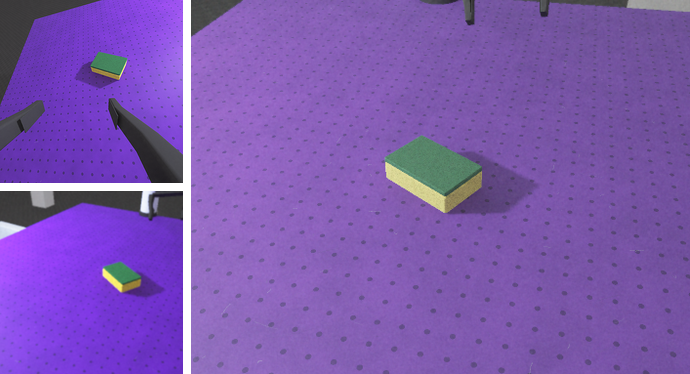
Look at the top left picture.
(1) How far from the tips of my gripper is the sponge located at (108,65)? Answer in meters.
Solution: About 0.190 meters
